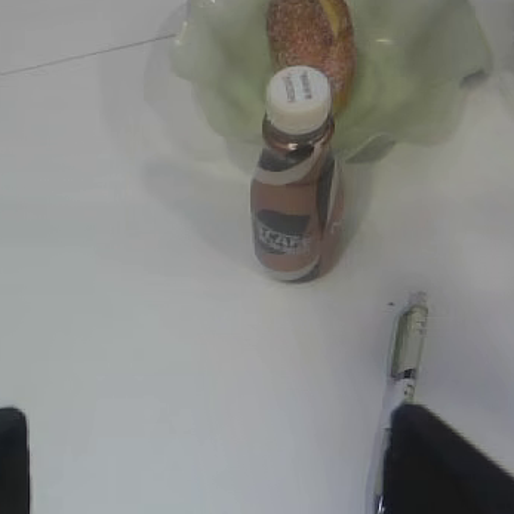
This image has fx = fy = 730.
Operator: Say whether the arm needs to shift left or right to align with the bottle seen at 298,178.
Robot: right
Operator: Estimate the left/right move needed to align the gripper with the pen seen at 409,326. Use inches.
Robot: right: 5.2in
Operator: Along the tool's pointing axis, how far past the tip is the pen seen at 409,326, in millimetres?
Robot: around 311mm
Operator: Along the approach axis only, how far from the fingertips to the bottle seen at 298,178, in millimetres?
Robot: around 282mm
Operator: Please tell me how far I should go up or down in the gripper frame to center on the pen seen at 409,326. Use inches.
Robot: down: 4.9in
